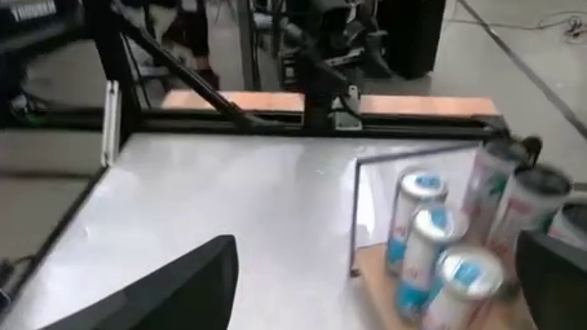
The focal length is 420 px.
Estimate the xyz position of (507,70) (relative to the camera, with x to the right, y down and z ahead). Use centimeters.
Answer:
(158.9, -70.2, 300.2)

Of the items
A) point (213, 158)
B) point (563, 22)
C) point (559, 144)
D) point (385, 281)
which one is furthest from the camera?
point (563, 22)

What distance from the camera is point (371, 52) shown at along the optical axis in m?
0.62

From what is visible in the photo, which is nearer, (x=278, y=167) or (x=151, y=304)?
(x=151, y=304)

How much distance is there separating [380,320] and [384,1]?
269.1 cm

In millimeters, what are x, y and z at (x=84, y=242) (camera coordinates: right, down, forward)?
(-293, 110, 614)

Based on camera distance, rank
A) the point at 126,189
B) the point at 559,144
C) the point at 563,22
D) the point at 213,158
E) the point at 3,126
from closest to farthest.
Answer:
the point at 126,189 < the point at 213,158 < the point at 3,126 < the point at 559,144 < the point at 563,22

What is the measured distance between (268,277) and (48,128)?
23.59 inches

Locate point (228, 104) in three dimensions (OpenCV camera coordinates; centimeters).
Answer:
(-12.3, -11.6, 83.3)

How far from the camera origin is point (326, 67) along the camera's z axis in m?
0.58

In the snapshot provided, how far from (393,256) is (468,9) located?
163.94 inches

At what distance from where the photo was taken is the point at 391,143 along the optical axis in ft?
2.64

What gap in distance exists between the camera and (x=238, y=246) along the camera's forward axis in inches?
23.48

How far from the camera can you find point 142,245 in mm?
604

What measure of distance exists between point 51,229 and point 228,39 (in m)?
2.78

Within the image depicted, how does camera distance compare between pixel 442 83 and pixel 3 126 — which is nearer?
pixel 3 126

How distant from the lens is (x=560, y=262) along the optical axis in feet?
0.26

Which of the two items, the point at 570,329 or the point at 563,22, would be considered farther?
the point at 563,22

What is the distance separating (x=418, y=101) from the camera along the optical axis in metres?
0.94

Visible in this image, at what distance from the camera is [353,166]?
2.440 feet

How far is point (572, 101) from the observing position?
2.62m

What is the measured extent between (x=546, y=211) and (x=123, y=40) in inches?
28.71

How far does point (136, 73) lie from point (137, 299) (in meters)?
0.84
